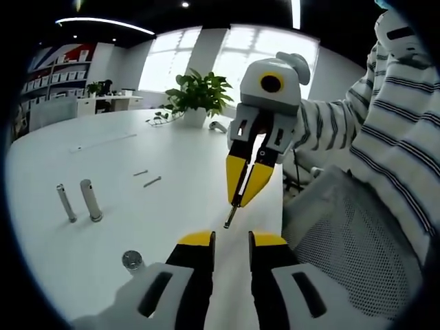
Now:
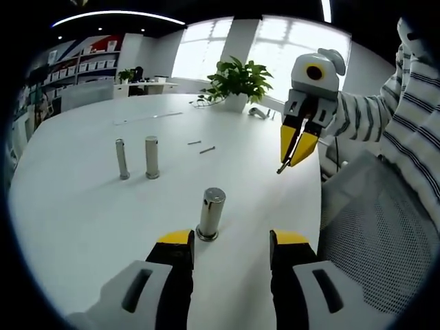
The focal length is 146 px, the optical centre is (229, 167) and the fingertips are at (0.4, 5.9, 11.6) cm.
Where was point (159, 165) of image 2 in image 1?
[101, 206]
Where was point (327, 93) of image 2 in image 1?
[286, 108]
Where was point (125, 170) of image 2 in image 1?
[71, 213]
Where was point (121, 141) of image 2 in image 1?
[61, 188]
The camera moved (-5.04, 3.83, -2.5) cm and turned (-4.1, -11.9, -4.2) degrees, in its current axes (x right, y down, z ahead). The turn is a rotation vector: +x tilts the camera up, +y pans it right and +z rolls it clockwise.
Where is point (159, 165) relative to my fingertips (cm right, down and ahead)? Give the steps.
In image 1: (101, 206)
Lens distortion: too large to triangulate
Estimated depth ≈ 24.2 cm
Right of the camera ≈ -12.5 cm
Down from the camera ≈ -0.5 cm
Offset = (right, down, depth) − fingertips = (-12.5, -0.5, 24.2) − (0.4, 5.9, 11.6) = (-12.9, -6.4, 12.6) cm
Between the fingers? no
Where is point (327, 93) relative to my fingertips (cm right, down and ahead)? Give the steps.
In image 1: (286, 108)
Lens distortion: too large to triangulate
Estimated depth ≈ 15.5 cm
Right of the camera ≈ 14.2 cm
Down from the camera ≈ -10.7 cm
Offset = (right, down, depth) − fingertips = (14.2, -10.7, 15.5) − (0.4, 5.9, 11.6) = (13.8, -16.6, 3.9) cm
Between the fingers? no
